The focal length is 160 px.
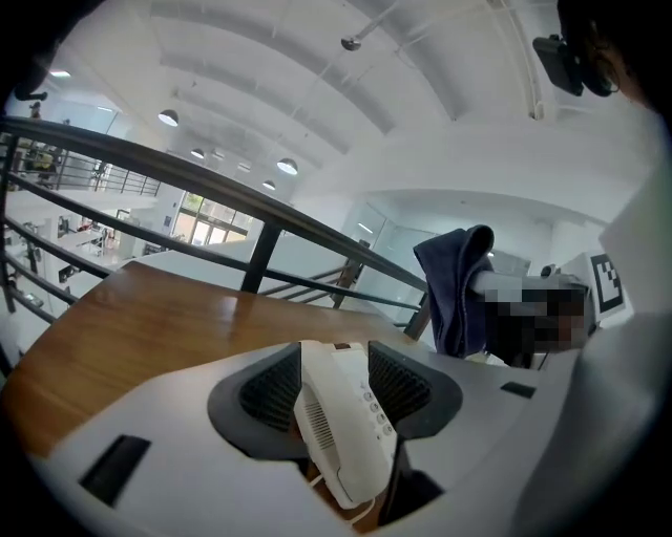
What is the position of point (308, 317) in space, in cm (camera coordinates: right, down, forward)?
(-9.0, 15.2, 47.9)

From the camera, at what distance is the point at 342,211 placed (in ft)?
12.509

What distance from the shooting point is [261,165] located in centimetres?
531.1

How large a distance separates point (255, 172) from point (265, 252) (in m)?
6.838

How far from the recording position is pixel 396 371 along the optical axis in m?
0.067

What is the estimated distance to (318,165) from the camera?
511.7cm

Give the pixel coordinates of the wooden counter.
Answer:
[138, 326]

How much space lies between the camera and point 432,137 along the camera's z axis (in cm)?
207.2

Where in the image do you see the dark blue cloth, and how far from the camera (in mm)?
(454, 288), 139 mm

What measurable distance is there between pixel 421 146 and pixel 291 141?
12.953 ft

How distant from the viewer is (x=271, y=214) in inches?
18.15

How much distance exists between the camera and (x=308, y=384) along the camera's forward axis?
0.505 feet

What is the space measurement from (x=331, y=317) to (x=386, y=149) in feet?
12.532

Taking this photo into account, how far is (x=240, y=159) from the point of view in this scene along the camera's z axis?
4.803m

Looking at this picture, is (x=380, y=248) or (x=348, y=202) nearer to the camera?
(x=348, y=202)

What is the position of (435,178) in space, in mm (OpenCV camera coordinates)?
(1457, -1337, 1956)

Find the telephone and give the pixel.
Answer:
(341, 431)

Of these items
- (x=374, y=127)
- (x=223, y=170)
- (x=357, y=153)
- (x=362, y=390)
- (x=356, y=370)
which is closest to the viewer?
(x=362, y=390)

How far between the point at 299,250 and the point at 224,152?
569.3 cm

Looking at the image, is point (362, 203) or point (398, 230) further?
point (398, 230)

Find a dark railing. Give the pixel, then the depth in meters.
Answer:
[211, 179], 0.335 meters
